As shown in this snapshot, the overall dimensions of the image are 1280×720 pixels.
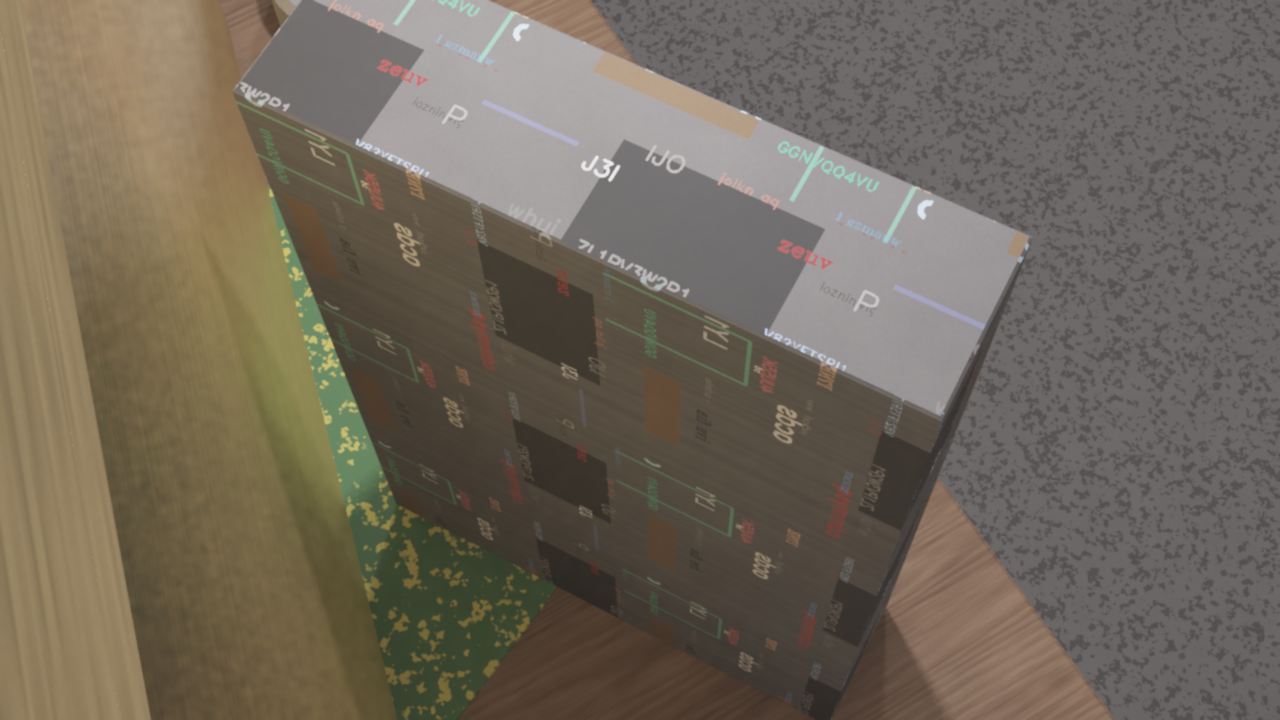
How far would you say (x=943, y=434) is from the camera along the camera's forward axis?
0.431 meters

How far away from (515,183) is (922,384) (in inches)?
4.28

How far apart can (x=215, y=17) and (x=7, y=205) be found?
479mm

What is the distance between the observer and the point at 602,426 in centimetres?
49.8

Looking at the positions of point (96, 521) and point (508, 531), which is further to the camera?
point (508, 531)

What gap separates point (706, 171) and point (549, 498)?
0.647 feet

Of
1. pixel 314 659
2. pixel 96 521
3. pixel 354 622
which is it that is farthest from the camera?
pixel 354 622

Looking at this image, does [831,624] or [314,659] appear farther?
[831,624]

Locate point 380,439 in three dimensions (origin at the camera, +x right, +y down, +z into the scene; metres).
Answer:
(-0.094, 0.029, 0.624)

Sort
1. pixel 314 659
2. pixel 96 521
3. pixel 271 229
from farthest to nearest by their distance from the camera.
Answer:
pixel 271 229, pixel 314 659, pixel 96 521

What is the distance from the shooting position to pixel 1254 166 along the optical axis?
1.478m

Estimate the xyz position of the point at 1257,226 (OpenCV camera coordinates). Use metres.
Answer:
(0.523, -0.113, 1.452)

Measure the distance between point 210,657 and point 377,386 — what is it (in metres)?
0.282

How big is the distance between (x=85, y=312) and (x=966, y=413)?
116.7cm

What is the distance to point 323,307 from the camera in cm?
53.2

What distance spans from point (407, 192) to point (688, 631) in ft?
0.869

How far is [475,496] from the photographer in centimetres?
62.6

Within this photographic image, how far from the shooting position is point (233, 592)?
0.340m

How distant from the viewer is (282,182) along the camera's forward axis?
462 mm

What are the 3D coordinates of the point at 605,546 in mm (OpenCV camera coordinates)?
(-12, 65, 598)

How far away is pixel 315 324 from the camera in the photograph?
2.388 ft

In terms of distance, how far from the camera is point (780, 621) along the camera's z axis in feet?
1.874

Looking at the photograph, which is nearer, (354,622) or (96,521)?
(96,521)
